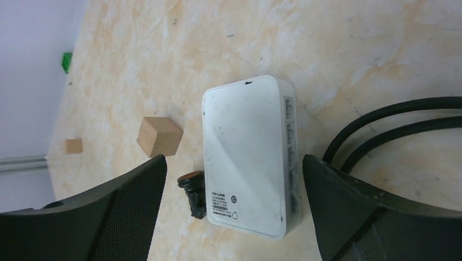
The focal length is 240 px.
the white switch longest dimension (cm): 10.1
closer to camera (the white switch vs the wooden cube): white switch
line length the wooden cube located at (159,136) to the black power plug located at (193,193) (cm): 6.1
